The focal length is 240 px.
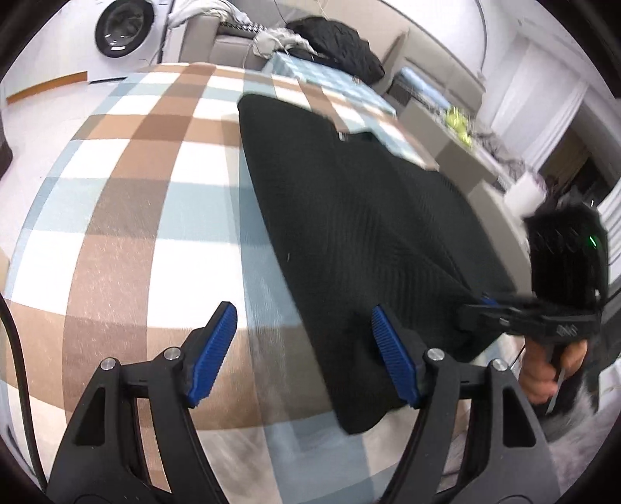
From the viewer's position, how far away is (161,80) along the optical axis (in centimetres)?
34.0

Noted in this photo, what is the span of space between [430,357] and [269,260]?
0.159 metres

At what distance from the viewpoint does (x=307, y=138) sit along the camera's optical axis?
0.267 m

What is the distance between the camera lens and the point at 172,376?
0.213 feet

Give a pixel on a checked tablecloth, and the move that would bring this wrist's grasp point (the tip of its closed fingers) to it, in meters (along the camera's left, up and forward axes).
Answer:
(128, 201), offset (0.167, 0.075, 0.051)

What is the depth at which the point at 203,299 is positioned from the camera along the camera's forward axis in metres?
0.164

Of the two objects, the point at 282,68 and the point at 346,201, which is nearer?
the point at 346,201

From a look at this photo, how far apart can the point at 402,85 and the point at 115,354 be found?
319.3 cm

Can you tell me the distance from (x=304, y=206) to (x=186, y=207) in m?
0.112

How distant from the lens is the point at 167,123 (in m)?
0.265

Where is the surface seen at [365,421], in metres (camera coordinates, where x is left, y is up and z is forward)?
(-0.044, -0.128, 0.133)

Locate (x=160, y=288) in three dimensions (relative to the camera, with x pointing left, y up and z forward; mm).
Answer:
(108, -34, 154)

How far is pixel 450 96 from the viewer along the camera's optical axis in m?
2.584

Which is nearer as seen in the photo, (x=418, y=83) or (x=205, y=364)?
(x=205, y=364)

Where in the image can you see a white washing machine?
[116, 31]

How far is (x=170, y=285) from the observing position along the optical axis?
15.9 cm

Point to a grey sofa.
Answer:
(217, 42)

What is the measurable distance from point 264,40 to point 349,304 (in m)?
1.813

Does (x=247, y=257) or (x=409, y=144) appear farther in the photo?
(x=409, y=144)

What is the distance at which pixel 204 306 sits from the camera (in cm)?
16.2
